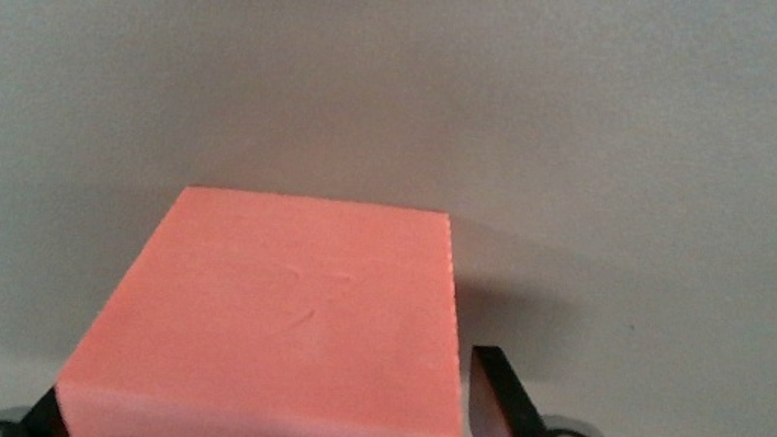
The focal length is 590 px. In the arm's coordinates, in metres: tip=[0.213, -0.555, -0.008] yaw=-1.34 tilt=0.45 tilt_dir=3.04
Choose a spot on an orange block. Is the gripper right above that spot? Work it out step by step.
Orange block: at (268, 362)
Spot straight below the gripper: (300, 370)
Offset right in the image: about 0.008 m (measured in the arm's xy plane; from this camera angle, the point appears left of the landing spot)
Offset up in the image: about 0.060 m
Image right, in the arm's axes = (cos(yaw), sin(yaw)) = (cos(-1.34), sin(-1.34)) = (0.229, -0.973)
Image up, in the arm's axes = (-sin(yaw), cos(yaw)) = (0.973, 0.229)
Move = offset right * image right + offset up * image up = 0.008 * (0.229, -0.973) + 0.060 * (0.973, 0.229) = (0.060, 0.006) m
Target = tip + move = (0.213, -0.555) + (0.060, 0.006) = (0.273, -0.549) m
Length of the move = sqrt(0.060^2 + 0.006^2) = 0.060 m
Lined up (within 0.02 m)? 0.060 >= 0.02, so no
